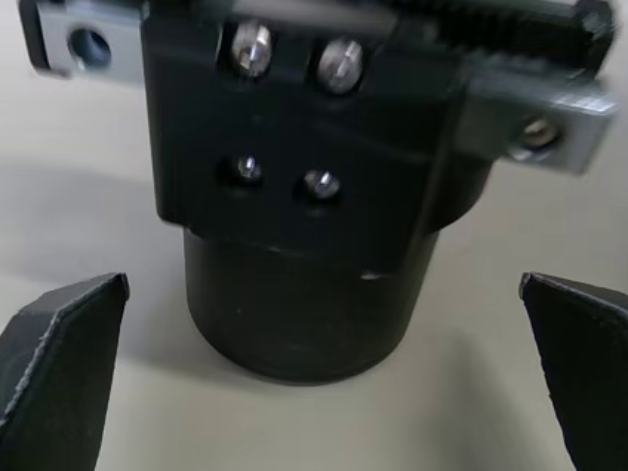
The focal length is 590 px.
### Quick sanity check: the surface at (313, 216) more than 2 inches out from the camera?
Yes

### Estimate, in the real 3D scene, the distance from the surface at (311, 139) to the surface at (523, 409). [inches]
About 2.7 inches

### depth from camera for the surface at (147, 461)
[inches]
About 3.6 inches

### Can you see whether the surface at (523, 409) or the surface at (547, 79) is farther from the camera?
The surface at (523, 409)

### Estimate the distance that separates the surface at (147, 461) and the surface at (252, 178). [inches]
About 2.0 inches

